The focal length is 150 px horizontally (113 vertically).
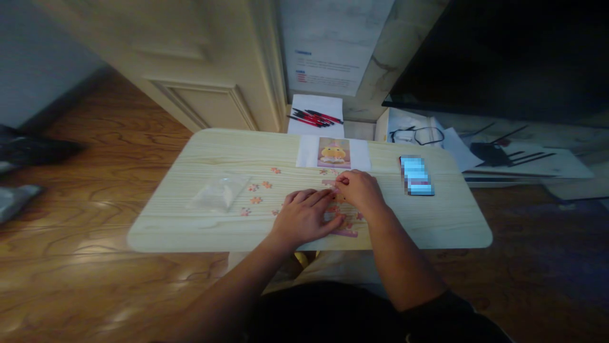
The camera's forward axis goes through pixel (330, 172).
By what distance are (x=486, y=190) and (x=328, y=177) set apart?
5.199 feet

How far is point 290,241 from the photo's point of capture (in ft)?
0.863

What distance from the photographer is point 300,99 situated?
2.020 feet

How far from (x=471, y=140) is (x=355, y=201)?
3.032 ft

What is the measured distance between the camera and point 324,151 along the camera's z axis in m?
0.437

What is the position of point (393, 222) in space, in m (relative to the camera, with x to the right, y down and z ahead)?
(0.117, 0.123, 0.279)

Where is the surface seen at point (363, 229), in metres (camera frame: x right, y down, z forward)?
(0.078, 0.170, 0.343)

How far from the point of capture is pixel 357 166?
16.96 inches

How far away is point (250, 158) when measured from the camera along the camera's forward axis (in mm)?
387

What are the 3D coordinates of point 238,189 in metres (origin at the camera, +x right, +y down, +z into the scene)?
(-0.209, 0.051, 0.344)

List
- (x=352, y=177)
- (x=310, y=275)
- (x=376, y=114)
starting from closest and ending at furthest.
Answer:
(x=352, y=177) < (x=310, y=275) < (x=376, y=114)

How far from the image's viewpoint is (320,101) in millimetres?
628

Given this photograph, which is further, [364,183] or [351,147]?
[351,147]

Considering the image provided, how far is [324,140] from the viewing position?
0.462m

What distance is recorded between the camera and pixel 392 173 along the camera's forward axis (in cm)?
43.7

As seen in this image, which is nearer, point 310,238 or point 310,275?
point 310,238

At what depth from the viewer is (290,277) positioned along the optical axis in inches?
15.58

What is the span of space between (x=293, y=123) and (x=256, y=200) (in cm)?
39.7

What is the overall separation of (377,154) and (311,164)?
0.689 feet

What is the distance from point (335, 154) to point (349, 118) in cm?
50.3

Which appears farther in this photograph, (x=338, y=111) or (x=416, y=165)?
(x=338, y=111)

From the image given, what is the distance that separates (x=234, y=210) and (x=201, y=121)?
2.749 ft

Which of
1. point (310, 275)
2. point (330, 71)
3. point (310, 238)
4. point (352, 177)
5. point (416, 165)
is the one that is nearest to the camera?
point (310, 238)
